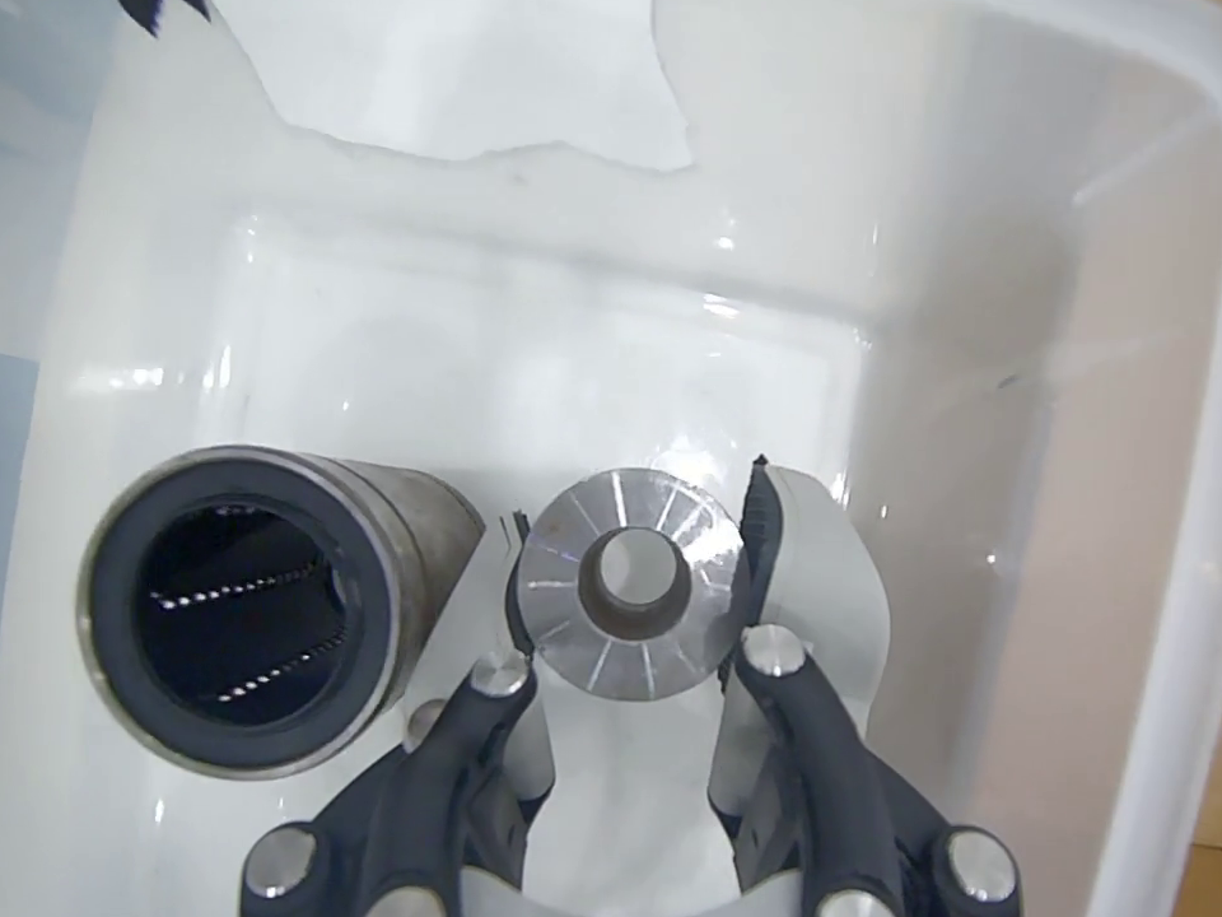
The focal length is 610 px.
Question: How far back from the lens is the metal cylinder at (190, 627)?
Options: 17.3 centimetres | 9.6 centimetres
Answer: 9.6 centimetres

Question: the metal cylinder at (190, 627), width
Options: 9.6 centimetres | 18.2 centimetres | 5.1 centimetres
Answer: 5.1 centimetres

